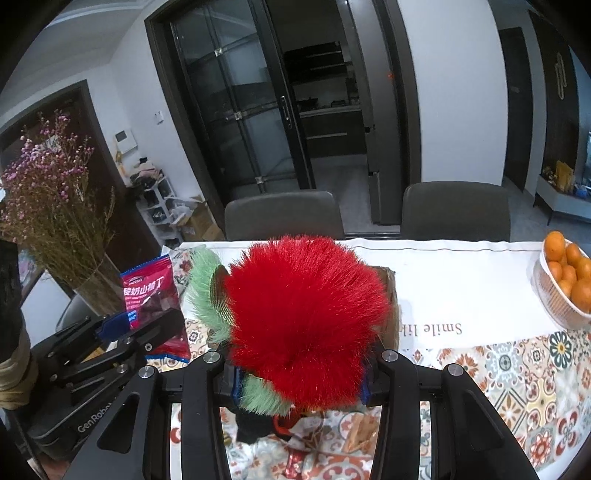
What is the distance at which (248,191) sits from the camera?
1710 millimetres

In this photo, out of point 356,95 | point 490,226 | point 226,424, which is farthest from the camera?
point 356,95

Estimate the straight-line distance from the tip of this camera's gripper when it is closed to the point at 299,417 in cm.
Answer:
22.3

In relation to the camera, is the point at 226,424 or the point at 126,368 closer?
the point at 126,368

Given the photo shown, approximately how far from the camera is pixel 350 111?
8.413 ft

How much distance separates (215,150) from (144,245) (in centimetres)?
105.8

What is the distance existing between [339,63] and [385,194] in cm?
235.7

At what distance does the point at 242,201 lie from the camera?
2.218 feet

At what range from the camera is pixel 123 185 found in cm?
141.3

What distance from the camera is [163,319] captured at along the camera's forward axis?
126 mm

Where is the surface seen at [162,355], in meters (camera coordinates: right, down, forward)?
(-0.102, 0.076, 0.136)

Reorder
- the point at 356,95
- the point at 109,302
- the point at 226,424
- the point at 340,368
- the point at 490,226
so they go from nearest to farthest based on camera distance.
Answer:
1. the point at 340,368
2. the point at 226,424
3. the point at 109,302
4. the point at 490,226
5. the point at 356,95

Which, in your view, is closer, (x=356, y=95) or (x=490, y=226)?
(x=490, y=226)

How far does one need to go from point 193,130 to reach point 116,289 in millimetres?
1489

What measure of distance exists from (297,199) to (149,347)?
0.559 m

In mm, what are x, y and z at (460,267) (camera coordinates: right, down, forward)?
(373, 30, 431)

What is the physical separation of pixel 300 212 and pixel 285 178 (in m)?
1.031

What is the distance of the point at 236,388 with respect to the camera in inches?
2.76

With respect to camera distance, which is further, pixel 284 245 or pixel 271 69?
pixel 271 69

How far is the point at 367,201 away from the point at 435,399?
219.6 centimetres

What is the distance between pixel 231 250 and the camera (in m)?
0.682

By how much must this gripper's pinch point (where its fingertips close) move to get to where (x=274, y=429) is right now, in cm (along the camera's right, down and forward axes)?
(-3.5, 20.8, 11.8)

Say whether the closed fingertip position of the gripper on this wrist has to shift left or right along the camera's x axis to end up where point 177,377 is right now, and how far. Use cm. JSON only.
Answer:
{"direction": "left", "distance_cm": 4.8}

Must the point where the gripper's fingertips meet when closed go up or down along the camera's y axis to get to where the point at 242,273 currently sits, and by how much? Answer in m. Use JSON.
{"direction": "up", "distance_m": 0.029}

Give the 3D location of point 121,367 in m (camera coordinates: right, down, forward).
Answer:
(-0.089, 0.057, 0.078)

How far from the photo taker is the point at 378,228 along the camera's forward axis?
1760mm

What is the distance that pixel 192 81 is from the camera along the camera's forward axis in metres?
1.126
